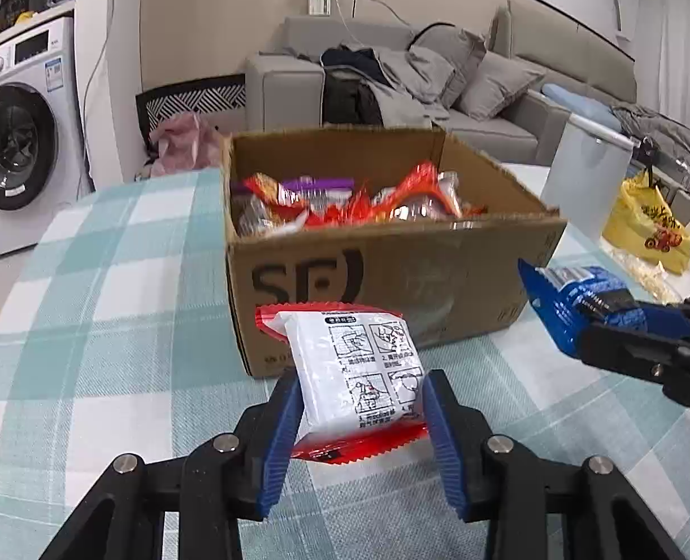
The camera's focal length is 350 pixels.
1. How far away does the sofa at x=490, y=133 sit from the point where this was shot? A rough figure will do.
About 59 in
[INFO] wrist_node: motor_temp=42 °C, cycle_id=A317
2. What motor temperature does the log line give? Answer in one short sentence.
The motor temperature is 42 °C.
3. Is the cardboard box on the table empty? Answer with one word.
No
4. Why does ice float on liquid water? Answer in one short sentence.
Ice floats because it is less dense than liquid water.
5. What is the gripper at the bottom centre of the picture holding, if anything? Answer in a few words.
A white and red packet
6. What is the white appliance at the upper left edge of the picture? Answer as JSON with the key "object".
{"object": "washing machine"}
